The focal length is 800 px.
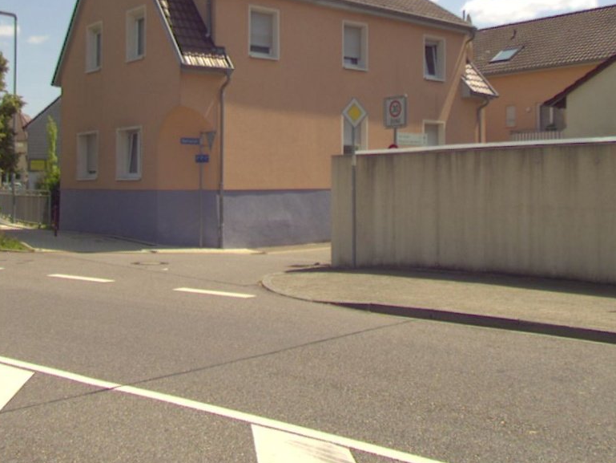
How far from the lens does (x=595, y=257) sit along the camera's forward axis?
37.3ft

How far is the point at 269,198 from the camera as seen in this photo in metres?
22.3

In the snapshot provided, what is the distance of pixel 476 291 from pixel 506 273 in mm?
1262

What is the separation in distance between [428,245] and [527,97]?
2711cm

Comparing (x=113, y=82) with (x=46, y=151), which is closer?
(x=113, y=82)

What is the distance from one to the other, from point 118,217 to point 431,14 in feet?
42.6

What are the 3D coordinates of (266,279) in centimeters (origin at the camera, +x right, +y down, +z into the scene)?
(-76, 82, 1434)

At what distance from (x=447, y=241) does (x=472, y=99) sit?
15.5m

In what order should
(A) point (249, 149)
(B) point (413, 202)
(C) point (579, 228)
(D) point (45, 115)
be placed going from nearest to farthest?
1. (C) point (579, 228)
2. (B) point (413, 202)
3. (A) point (249, 149)
4. (D) point (45, 115)

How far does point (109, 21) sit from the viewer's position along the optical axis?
2299cm

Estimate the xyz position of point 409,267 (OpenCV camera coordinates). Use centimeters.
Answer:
(168, 57, 1368)

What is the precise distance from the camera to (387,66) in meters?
25.2

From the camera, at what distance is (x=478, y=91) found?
2792cm

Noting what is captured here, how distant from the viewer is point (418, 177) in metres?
13.4

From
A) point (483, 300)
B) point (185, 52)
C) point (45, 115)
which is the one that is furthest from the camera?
point (45, 115)

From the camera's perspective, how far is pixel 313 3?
22.8 meters

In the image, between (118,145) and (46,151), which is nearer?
(118,145)

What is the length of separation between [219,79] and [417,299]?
11605 mm

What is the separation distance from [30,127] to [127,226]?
156 feet

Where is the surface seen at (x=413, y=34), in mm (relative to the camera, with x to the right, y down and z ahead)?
(3437, -6224, 25968)

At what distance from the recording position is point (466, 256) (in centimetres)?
1287

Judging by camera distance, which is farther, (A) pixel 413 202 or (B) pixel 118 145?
(B) pixel 118 145

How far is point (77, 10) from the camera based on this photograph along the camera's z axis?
2427 centimetres
